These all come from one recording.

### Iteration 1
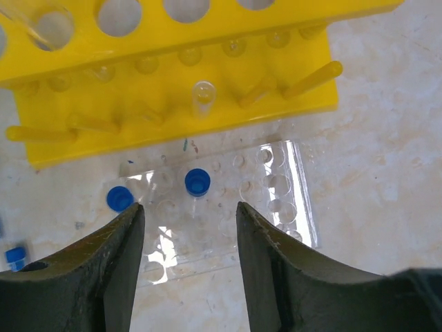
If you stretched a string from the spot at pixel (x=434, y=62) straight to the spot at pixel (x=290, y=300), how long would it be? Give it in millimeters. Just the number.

251

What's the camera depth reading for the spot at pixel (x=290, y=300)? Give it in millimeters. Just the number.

68

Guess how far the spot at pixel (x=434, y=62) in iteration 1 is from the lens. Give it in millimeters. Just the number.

239


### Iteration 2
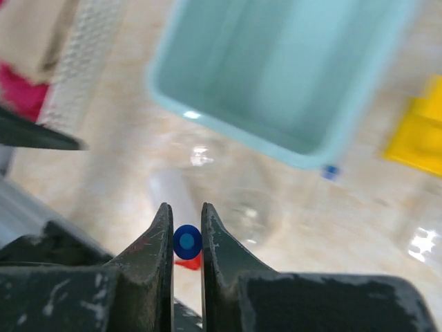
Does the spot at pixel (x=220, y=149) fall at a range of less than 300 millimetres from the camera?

Nope.

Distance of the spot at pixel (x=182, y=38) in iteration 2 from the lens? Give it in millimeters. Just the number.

338


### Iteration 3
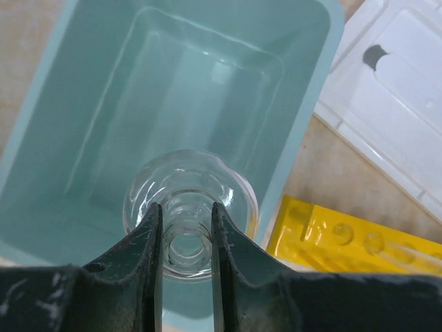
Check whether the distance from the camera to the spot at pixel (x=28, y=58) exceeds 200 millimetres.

Yep.

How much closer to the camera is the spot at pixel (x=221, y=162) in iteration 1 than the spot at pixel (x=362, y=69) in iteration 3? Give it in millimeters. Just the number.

157

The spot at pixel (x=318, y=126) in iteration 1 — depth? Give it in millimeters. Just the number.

235

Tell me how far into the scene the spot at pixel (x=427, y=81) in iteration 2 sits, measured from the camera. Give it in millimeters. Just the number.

365

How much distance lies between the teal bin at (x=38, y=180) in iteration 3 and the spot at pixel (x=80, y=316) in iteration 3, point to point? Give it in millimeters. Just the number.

266

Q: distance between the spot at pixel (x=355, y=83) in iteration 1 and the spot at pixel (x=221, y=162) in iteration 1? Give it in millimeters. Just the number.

119

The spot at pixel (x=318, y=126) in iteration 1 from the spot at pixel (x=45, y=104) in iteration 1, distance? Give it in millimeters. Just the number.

203

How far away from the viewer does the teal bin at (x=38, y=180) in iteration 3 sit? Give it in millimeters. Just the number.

262

